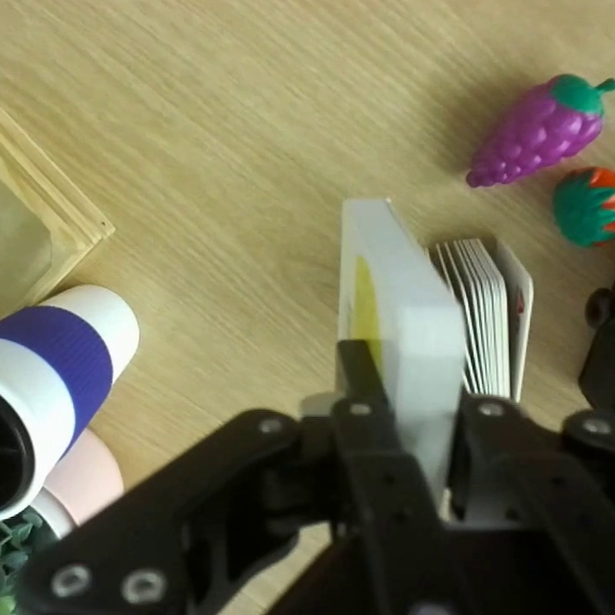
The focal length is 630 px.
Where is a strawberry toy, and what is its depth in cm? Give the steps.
Location: (602, 206)
Opposite edges: (588, 247), (609, 170)
Size in pixels = √((609 − 588)² + (247 − 170)²) = 80 px
Physical size ≈ 4.2 cm
Distance from the camera = focal length × physical size / size in pixels = 630 × 4.2 / 80 = 33.1 cm
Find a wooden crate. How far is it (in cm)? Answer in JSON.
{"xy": [33, 171], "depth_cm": 39.0}
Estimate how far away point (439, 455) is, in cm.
13.7
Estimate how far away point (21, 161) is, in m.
0.39
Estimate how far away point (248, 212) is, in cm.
41.1
